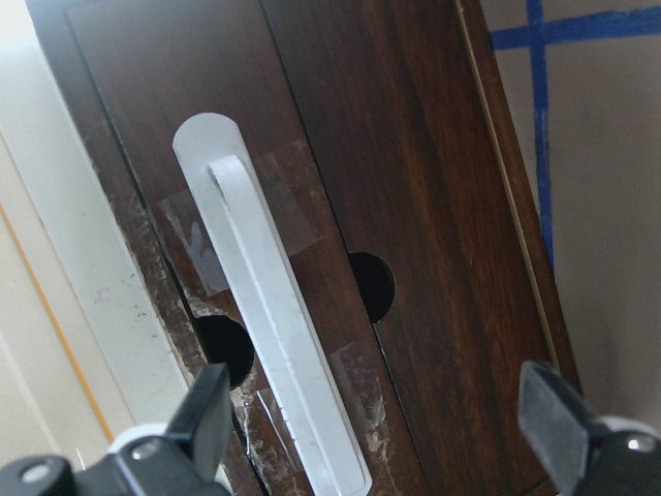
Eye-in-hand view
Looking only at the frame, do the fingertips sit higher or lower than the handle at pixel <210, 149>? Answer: lower
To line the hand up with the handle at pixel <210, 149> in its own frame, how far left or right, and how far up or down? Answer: left by 69mm and up by 69mm
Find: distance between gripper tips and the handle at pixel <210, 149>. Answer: roughly 118mm
